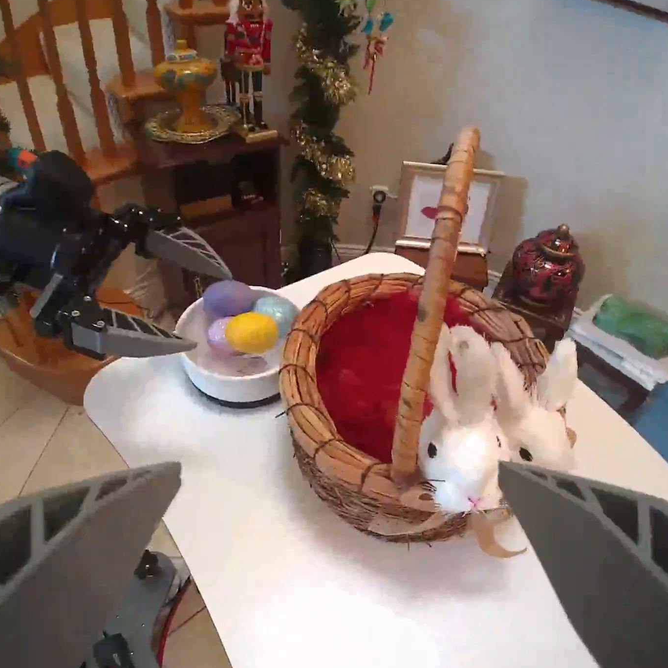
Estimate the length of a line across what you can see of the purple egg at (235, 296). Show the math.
Actual span: about 6.1 cm
Opposite edges: (202, 304), (259, 291)
Span in the image = sqrt((259 - 202)^2 + (304 - 291)^2) = 58 px
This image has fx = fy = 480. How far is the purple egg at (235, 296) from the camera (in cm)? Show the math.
Distance from the camera = focal length * actual span / span in the image = 480 * 6.1 / 58 = 50.5 cm
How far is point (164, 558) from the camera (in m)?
1.021
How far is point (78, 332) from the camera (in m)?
0.309
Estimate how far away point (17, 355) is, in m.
1.267
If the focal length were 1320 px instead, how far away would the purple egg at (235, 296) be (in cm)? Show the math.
Distance from the camera = focal length * actual span / span in the image = 1320 * 6.1 / 58 = 138.8 cm
